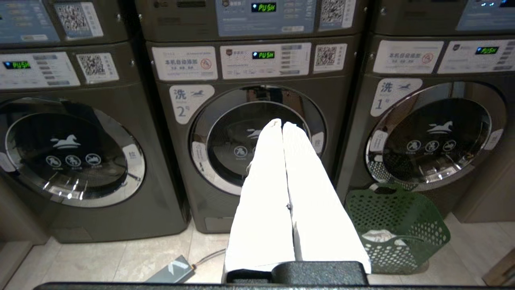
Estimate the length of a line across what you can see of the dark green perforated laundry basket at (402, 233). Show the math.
Real size ≈ 42.2 cm
Edges: (382, 183), (418, 271)
Size in the image = √((418 - 382)² + (271 - 183)²) = 95 px
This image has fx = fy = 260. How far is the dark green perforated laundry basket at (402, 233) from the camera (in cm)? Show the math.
Depth = focal length × real size / size in the image = 260 × 42.2 / 95 = 115.5 cm
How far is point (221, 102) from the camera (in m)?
0.909
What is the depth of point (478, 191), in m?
1.305
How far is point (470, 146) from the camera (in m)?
1.073
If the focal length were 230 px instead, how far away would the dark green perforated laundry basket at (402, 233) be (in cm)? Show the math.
Depth = focal length × real size / size in the image = 230 × 42.2 / 95 = 102.2 cm
